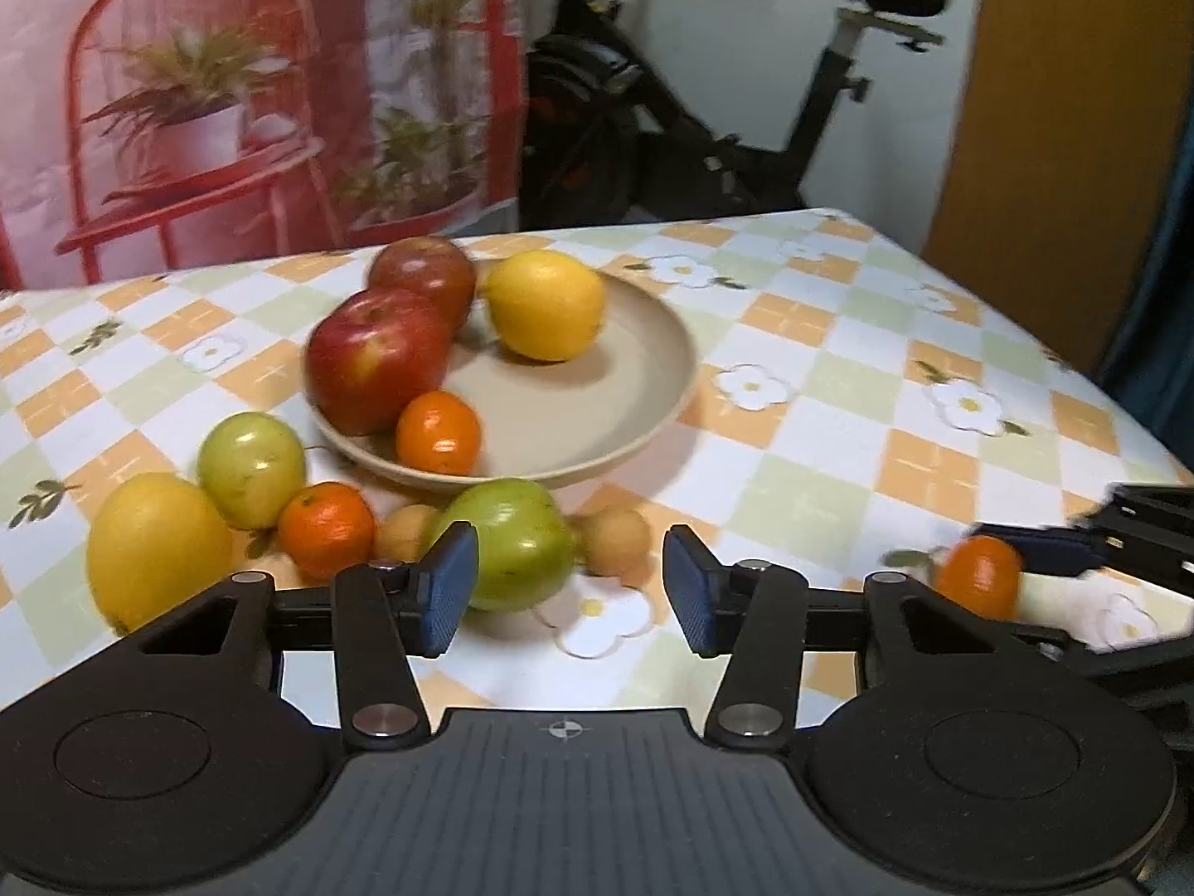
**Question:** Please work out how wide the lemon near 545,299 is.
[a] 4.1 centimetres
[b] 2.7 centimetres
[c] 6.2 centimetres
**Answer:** [c] 6.2 centimetres

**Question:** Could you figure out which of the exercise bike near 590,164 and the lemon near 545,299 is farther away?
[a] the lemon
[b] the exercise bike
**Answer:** [b] the exercise bike

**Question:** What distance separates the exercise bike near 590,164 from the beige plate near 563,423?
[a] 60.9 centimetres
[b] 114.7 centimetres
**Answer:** [b] 114.7 centimetres

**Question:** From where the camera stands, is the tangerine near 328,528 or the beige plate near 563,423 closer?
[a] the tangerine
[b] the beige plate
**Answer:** [a] the tangerine

